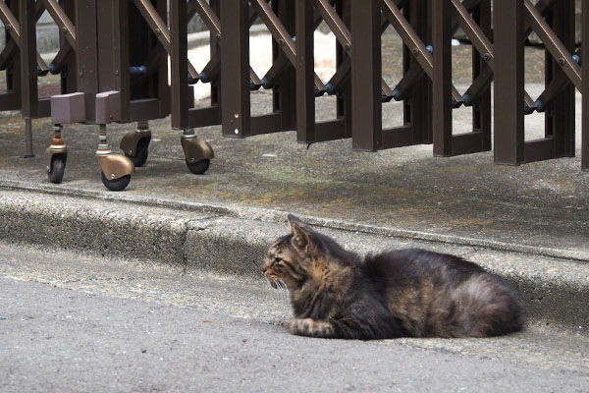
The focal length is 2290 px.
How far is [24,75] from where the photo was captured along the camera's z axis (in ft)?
45.3

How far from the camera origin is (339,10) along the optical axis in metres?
13.7

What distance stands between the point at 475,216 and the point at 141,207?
1772mm

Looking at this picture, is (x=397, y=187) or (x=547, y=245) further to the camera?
(x=397, y=187)

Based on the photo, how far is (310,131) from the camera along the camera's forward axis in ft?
39.4

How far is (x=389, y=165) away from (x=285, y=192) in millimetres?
1756

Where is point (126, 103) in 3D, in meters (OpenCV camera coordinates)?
(-0.96, -0.53, 12.99)

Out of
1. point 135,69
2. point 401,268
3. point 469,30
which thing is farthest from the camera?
point 135,69

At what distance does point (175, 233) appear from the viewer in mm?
11359

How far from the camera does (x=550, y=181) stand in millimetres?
13461

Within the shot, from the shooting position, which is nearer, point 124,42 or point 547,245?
point 547,245

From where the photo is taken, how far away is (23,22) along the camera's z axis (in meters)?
13.8

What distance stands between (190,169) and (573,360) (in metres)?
6.00

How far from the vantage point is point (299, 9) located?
11781 mm

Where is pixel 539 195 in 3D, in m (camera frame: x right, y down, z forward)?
(1.37, -0.01, 12.78)

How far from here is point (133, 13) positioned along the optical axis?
13.4m

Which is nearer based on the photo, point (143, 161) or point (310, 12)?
point (310, 12)

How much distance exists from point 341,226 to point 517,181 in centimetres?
270

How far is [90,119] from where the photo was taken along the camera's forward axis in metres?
13.2

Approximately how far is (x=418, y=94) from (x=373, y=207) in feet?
2.74

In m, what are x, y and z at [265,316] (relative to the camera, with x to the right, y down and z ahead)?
(-0.12, 0.51, 9.66)

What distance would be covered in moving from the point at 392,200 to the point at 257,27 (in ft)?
42.5

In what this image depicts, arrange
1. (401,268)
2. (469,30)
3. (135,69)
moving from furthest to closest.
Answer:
(135,69)
(469,30)
(401,268)
